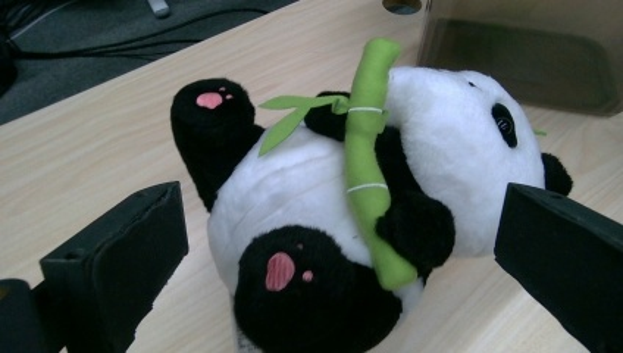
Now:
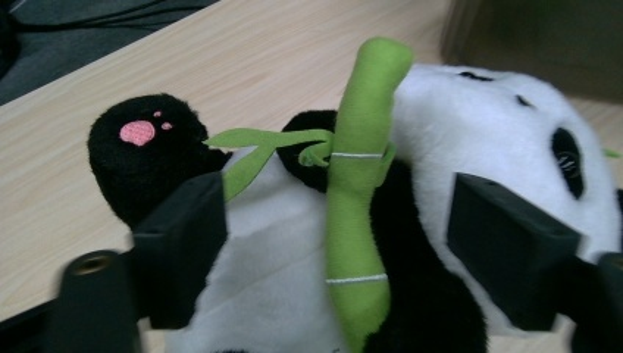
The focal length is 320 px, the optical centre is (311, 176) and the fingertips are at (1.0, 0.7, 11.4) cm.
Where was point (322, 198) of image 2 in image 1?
[341, 144]
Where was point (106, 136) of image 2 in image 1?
[187, 101]
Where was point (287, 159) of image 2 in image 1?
[314, 121]
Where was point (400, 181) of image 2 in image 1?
[392, 139]
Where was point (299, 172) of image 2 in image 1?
[322, 130]
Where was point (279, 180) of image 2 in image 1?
[309, 135]
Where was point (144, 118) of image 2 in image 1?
[214, 91]
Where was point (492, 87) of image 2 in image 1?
[452, 74]
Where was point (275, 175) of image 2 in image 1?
[306, 133]
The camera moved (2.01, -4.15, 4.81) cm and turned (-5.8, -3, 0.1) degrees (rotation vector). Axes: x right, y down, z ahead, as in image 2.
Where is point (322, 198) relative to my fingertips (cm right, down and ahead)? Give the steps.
Match in image 1: (341, 144)
Lens distortion: small
With the camera's turn undone = (341, 144) rotated by (5.8, 3, -0.1) degrees = (359, 110)
Shift in y = 110 − 198 = -88 px
Pixels from centre = 110 − 176 = -66 px
Depth = (focal length × move down − pixels from centre × move ahead) / shift = (320 × (-4.15) − (-66) × 4.81) / (-88) = (-1328 − (-317.46)) / (-88) = -1010.54 / (-88) = 11.5 cm
Right of the camera = (x − centre x) × depth / focal length = (322 − 311) × 11.5 / 320 = 0.4 cm
Down from the camera = (y − centre y) × depth / focal length = (198 − 176) × 11.5 / 320 = 0.8 cm
Offset = (right, down, depth) − fingertips = (0.4, 0.8, 11.5) − (1.0, 0.7, 11.4) = (-0.6, 0.1, 0.1) cm
Between the fingers? yes
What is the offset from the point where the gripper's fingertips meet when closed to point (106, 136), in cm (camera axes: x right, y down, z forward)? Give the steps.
Match in image 1: (187, 101)
Lens distortion: small
With the camera's turn undone = (187, 101) rotated by (5.8, 3, -0.1) degrees = (202, 68)
Shift in x = 202 − 106 = 96 px
Pixels from centre = 202 − 311 = -109 px
Depth = (focal length × move right − pixels from centre × move ahead) / shift = (320 × 2.01 − (-109) × 4.81) / 96 = (643.2 − (-524.29)) / 96 = 1167.49 / 96 = 12.2 cm
Right of the camera = (x − centre x) × depth / focal length = (106 − 311) × 12.2 / 320 = -7.8 cm
Down from the camera = (y − centre y) × depth / focal length = (136 − 176) × 12.2 / 320 = -1.5 cm
Offset = (right, down, depth) − fingertips = (-7.8, -1.5, 12.2) − (1.0, 0.7, 11.4) = (-8.8, -2.2, 0.8) cm
Between the fingers? no
